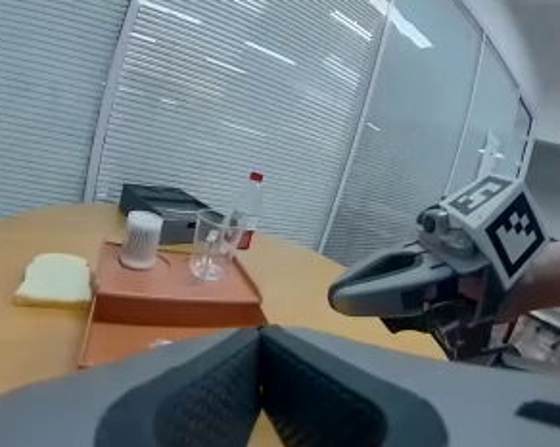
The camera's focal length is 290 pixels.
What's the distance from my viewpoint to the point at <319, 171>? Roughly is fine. Approximately 133 centimetres
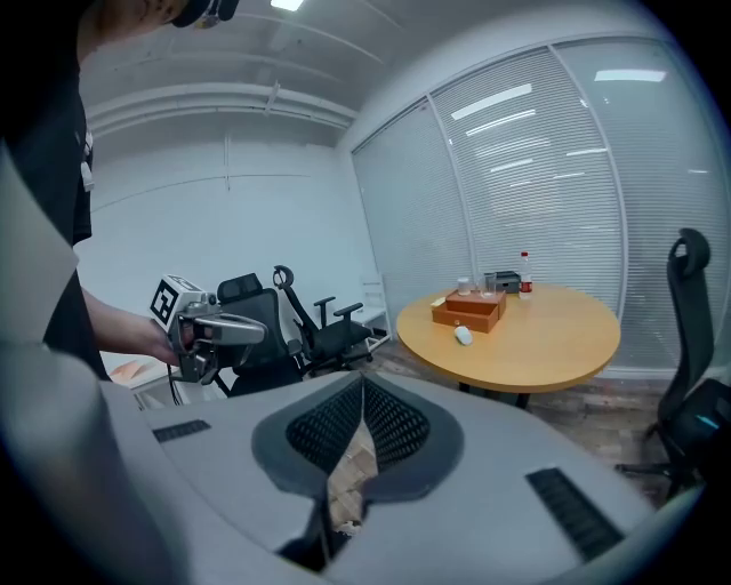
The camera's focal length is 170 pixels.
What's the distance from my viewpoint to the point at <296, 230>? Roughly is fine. Approximately 165 centimetres
